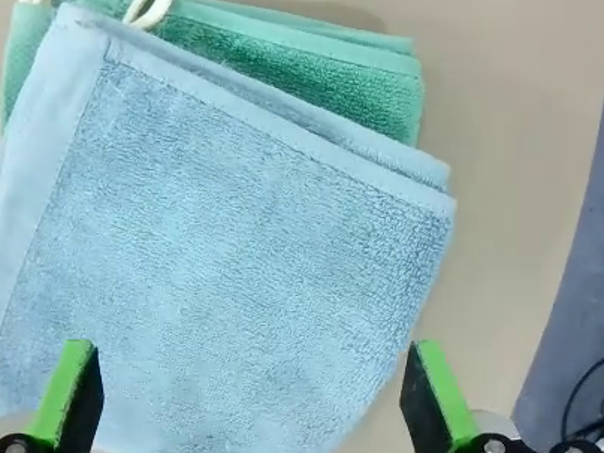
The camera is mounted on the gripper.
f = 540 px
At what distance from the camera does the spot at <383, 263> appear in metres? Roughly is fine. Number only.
0.20

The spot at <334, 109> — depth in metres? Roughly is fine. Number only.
0.21

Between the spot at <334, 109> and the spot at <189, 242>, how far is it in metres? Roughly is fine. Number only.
0.07

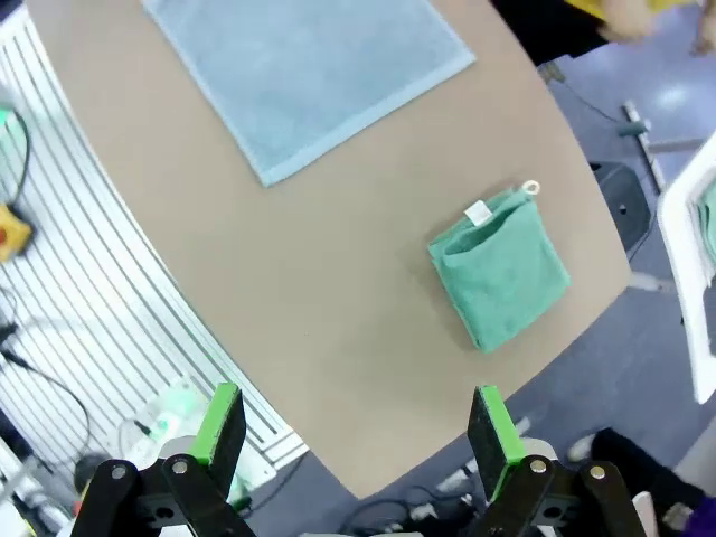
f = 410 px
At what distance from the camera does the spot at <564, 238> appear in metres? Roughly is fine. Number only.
0.57

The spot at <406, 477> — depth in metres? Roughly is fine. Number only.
1.56

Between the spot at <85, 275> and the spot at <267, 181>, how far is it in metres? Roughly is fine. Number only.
0.37

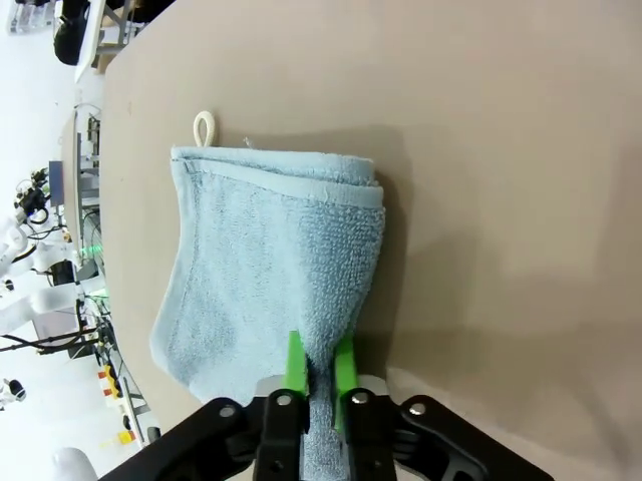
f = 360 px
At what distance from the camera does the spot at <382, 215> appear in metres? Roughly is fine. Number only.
0.13

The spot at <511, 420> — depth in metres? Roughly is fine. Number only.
0.11

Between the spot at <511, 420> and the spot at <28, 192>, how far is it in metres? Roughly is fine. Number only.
1.95

